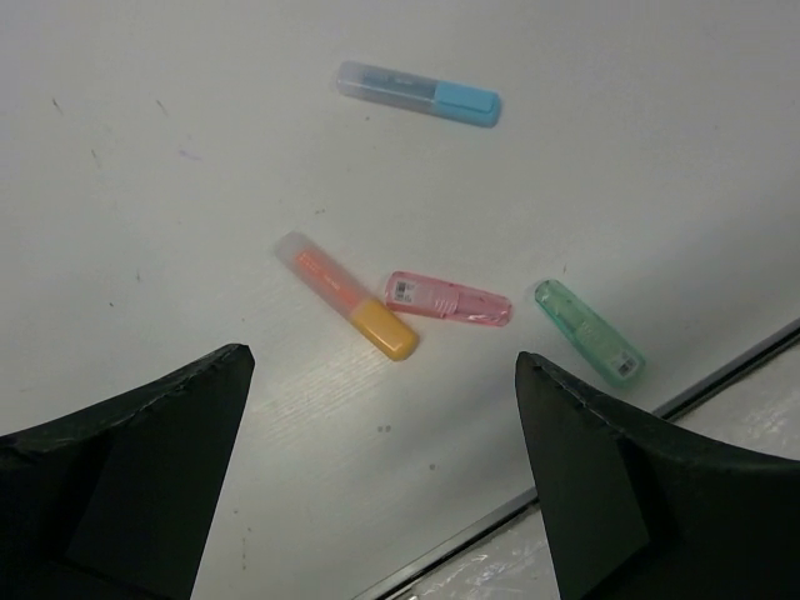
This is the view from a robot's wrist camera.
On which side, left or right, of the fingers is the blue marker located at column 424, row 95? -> right
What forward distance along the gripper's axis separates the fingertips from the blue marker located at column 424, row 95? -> 9.9 in
